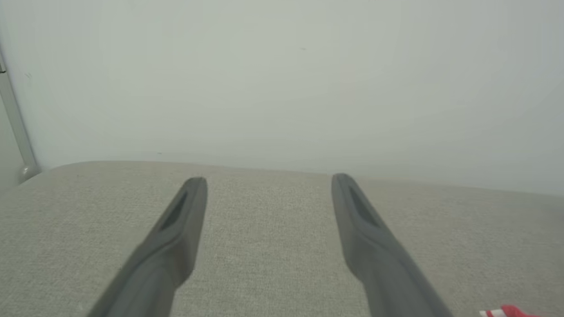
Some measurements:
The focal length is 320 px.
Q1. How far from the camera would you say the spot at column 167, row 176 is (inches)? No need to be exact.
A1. 18 in

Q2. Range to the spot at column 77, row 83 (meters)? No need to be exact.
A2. 0.61 m

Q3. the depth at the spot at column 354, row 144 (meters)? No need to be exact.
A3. 0.63 m

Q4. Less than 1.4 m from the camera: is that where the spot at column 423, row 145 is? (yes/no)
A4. Yes

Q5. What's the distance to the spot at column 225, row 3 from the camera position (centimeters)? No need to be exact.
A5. 53 cm

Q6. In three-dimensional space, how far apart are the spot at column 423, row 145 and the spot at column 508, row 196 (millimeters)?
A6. 197 mm

